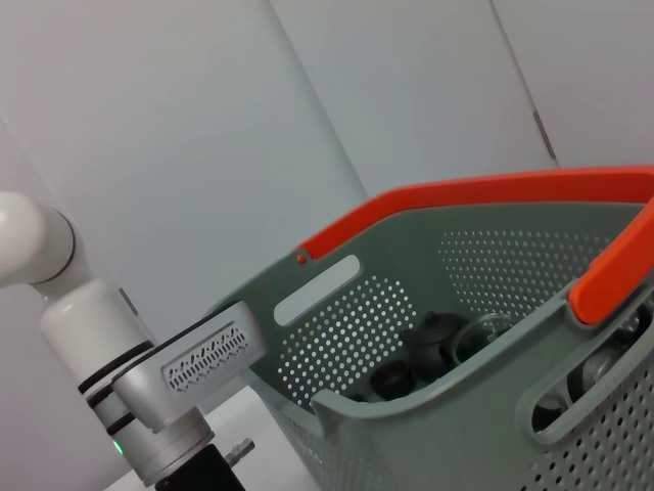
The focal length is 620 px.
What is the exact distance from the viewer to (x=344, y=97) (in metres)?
0.78

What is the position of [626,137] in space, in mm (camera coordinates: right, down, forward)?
(221, -83, 470)

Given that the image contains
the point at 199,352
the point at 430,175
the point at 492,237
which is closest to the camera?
the point at 199,352

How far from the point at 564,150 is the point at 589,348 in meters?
0.26

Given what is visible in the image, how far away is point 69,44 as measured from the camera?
73.9 cm

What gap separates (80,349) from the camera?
40.8 centimetres

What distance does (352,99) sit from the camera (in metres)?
0.77

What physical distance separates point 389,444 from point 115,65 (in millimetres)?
628

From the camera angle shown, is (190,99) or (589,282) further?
(190,99)

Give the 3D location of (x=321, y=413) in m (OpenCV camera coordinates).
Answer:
(-0.006, 0.091, 0.343)

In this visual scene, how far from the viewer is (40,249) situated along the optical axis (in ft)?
1.33

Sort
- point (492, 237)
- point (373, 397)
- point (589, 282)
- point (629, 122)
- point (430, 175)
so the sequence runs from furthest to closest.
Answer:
point (430, 175), point (373, 397), point (492, 237), point (629, 122), point (589, 282)

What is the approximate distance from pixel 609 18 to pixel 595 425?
0.883 feet

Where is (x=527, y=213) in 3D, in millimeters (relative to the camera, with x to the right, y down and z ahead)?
(157, -28, 501)

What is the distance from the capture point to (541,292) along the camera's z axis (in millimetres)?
526

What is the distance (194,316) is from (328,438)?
20.57 inches

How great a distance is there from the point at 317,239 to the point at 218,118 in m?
0.29

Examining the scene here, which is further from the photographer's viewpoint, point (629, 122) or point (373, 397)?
point (373, 397)

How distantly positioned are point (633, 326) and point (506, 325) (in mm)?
154

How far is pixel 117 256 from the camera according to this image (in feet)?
2.62

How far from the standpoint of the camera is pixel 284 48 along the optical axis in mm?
836

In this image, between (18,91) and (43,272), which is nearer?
(43,272)

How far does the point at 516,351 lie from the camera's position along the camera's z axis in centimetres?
30.1
